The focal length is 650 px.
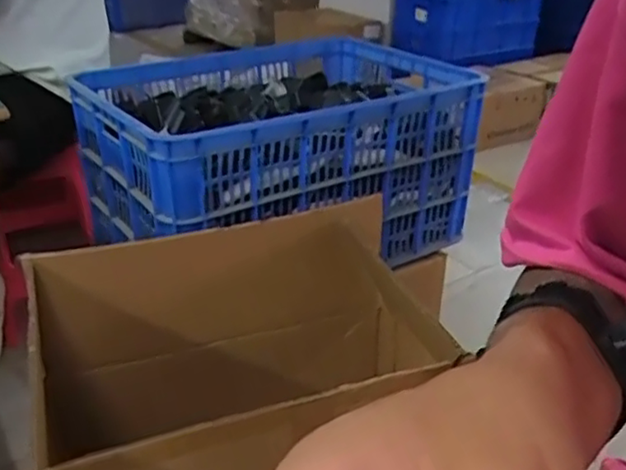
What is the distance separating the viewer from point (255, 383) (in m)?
0.942

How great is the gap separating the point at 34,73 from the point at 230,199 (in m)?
0.777

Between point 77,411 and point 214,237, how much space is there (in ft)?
1.020

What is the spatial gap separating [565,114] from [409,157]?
0.670 m

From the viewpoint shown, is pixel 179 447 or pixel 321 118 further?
pixel 321 118

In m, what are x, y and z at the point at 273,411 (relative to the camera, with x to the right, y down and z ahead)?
(-0.034, 0.148, 0.550)

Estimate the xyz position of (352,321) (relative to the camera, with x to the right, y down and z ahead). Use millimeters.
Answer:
(58, 126, 956)

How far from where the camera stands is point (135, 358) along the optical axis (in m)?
0.880

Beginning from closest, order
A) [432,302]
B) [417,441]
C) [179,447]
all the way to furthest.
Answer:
[417,441]
[179,447]
[432,302]

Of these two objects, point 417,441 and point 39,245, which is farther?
point 39,245

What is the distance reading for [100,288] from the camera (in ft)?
2.642

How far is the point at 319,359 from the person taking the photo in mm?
960

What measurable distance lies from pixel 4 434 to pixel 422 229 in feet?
3.060

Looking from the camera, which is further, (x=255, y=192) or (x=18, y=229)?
(x=18, y=229)

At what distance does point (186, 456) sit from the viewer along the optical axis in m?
0.528

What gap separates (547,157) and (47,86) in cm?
134.0

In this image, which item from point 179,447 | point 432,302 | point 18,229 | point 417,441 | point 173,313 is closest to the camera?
point 417,441

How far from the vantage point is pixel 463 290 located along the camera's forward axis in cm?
173.3

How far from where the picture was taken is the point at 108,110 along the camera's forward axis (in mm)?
891

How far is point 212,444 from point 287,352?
0.407m

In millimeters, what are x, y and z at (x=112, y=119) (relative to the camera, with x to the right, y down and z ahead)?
(-275, -159, 893)

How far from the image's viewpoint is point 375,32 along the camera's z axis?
280.7 cm

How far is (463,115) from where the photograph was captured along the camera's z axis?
1036 mm
